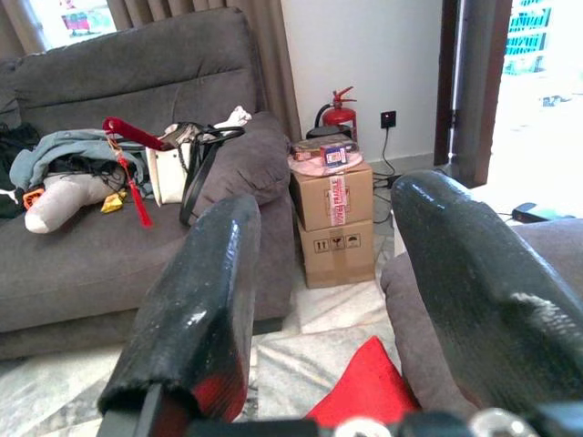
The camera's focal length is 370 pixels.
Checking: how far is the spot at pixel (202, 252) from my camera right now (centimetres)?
6.7 cm.

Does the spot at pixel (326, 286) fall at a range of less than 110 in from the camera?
Yes.

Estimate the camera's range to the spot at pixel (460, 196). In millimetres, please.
77 mm.

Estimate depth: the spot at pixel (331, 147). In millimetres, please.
1103 mm.

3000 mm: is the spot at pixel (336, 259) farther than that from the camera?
No.

